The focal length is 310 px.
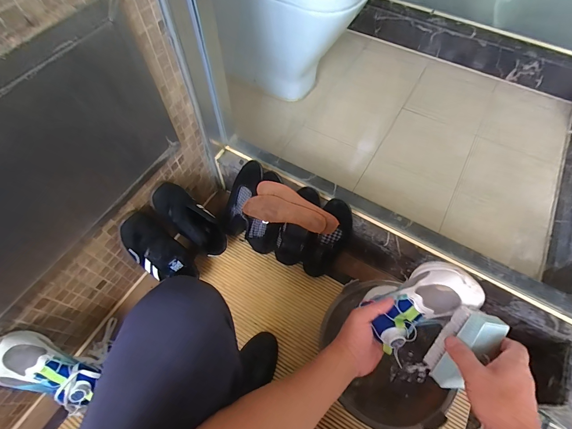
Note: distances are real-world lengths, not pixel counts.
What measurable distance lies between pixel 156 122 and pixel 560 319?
1.01 metres

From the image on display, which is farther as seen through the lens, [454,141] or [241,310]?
[454,141]

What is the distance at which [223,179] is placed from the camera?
40.04 inches

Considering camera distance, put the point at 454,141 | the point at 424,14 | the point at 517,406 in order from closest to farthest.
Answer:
the point at 517,406
the point at 454,141
the point at 424,14

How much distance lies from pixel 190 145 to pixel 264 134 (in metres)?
0.39

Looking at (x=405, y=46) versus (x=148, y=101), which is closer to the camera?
(x=148, y=101)

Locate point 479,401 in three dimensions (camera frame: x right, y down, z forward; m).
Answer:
(0.220, 0.212, 0.350)

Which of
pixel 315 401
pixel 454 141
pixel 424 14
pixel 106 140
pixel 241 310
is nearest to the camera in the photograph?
pixel 315 401

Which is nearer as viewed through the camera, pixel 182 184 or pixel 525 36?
pixel 182 184

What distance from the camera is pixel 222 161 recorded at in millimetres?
946

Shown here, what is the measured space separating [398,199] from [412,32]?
938 mm

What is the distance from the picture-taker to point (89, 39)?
491mm

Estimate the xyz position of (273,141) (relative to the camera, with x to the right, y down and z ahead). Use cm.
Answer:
(-4.9, -27.6, 116.4)

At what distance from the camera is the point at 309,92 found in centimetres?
134.1

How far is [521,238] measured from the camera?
0.96 meters

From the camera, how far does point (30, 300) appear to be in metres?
0.63

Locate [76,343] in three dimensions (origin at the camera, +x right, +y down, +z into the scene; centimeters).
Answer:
(-55.9, 34.4, 82.5)

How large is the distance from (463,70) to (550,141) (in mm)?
473

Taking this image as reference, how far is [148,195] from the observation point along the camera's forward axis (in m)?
0.79

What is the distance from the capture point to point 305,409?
0.40 meters

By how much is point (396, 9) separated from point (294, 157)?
955mm

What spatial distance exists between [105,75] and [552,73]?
1.62 metres

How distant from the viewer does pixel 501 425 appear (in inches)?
12.74
